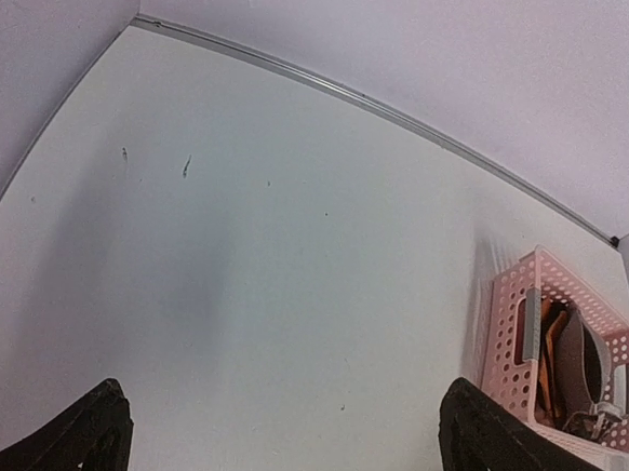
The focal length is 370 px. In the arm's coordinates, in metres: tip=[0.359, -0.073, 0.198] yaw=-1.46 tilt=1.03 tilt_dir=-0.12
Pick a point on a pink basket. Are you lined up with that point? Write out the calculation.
Pink basket: at (508, 384)
Where the gripper would land if it went straight down: (194, 408)
Gap right in the picture ≈ 0.288 m
Gap up in the picture ≈ 0.007 m
Picture right, in the arm's axes = (cos(yaw), sin(yaw)) = (cos(-1.46), sin(-1.46)) = (0.111, -0.994)
Picture up, in the arm's axes = (-sin(yaw), cos(yaw)) = (0.994, 0.111)
Move = gap right × picture right + gap up × picture up = 0.288 × (0.111, -0.994) + 0.007 × (0.994, 0.111) = (0.039, -0.285) m
Goal = tip + move = (0.359, -0.073) + (0.039, -0.285) = (0.398, -0.358) m
Length of the move = √(0.039² + (-0.285)²) = 0.288 m
Lined up (within 0.02 m)? 0.288 ≥ 0.02, so no
